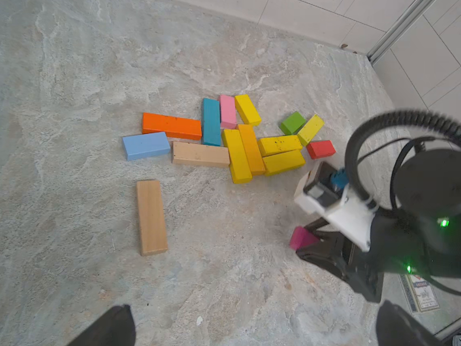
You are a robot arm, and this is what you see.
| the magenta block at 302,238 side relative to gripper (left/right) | right |
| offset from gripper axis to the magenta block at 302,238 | 0.064 m to the right, then 0.177 m down |
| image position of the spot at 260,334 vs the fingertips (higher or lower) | lower |
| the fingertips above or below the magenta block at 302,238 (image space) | below |
